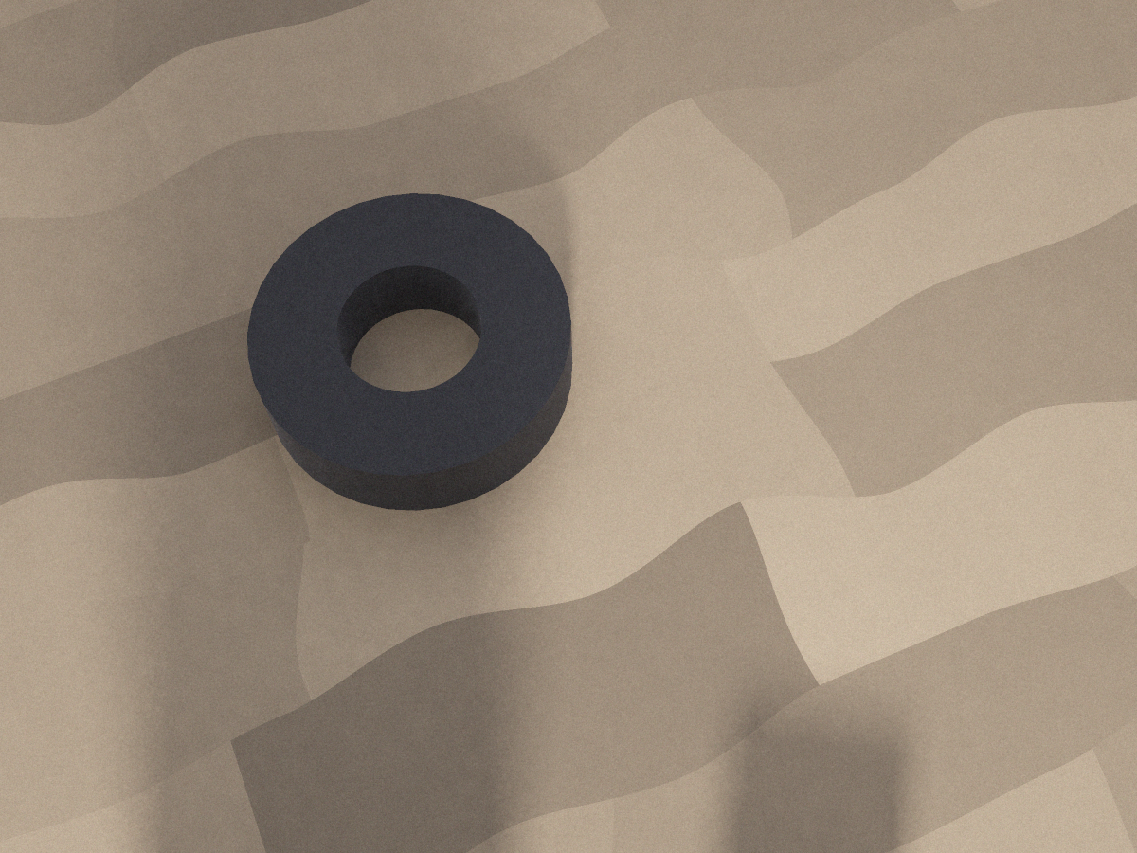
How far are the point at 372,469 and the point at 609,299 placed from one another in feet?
0.247

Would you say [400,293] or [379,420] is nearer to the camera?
[379,420]

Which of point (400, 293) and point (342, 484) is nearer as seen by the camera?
point (342, 484)

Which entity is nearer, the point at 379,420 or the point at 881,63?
the point at 379,420

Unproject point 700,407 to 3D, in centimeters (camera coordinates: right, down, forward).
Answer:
(3.0, -0.4, 33.0)

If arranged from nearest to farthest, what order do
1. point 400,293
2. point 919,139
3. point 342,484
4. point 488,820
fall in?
point 488,820 → point 342,484 → point 400,293 → point 919,139

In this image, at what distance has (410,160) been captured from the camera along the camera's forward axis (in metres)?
0.361

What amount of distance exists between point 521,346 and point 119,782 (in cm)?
12.3

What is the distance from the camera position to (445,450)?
305 millimetres

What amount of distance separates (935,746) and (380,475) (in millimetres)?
127

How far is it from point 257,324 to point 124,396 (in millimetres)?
40

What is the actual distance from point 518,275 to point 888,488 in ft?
0.311

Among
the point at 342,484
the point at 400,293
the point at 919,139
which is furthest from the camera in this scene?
the point at 919,139

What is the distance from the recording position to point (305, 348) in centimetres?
31.6

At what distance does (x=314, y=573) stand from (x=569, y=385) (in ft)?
0.233

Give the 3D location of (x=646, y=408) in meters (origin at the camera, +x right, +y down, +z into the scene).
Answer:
(0.018, -0.004, 0.330)

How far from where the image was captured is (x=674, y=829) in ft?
0.946

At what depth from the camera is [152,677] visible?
0.304m

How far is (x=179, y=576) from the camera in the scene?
0.314m

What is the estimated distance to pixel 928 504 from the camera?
0.318m

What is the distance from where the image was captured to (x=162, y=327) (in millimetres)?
341

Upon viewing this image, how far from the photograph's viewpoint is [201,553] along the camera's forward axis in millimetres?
316

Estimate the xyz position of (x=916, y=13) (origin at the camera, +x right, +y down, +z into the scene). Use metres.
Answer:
(0.091, -0.108, 0.379)
